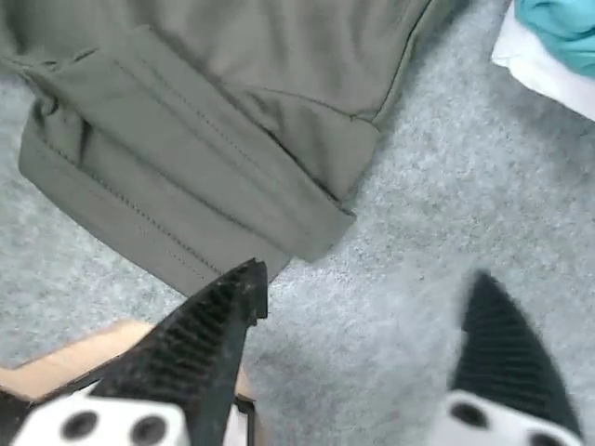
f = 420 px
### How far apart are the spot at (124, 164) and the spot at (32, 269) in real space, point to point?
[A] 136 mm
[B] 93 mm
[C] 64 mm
C

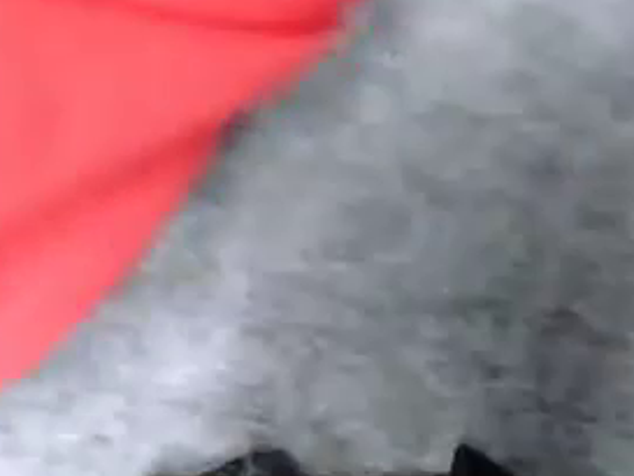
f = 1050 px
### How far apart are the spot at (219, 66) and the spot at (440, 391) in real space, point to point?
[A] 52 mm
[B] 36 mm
A

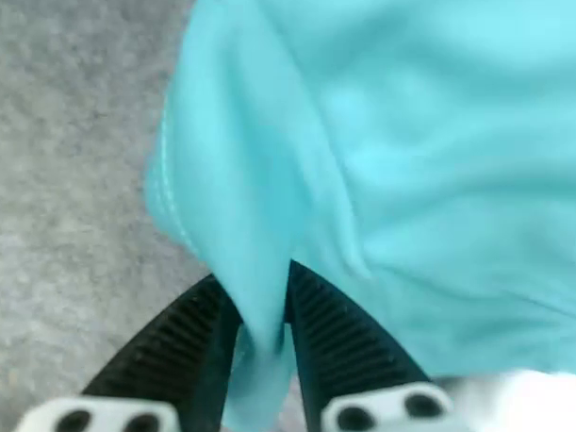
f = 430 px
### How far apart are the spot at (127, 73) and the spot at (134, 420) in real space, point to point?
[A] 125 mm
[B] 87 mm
B

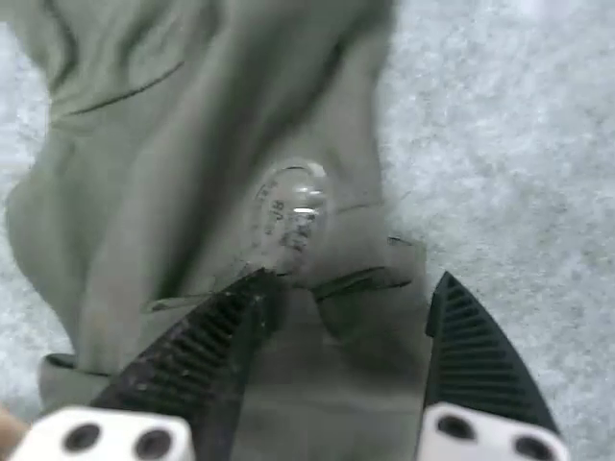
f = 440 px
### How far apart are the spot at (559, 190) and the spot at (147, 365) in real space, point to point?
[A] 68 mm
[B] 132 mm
B

